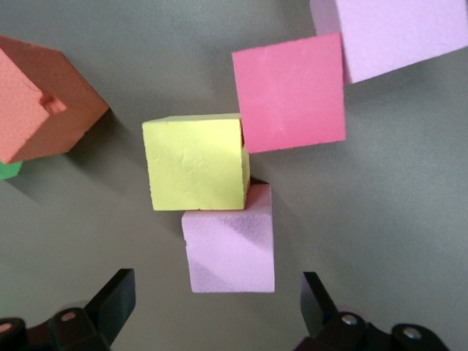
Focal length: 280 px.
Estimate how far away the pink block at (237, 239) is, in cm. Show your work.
Physical span ≈ 5.9 cm
Edge pixels: (186, 242), (273, 238)
Span in the image = √((273 − 186)² + (242 − 238)²) = 87 px
Depth = focal length × physical span / span in the image = 280 × 5.9 / 87 = 19.0 cm
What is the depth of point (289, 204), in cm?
24.4
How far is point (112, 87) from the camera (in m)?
0.230
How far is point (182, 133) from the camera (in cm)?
17.5
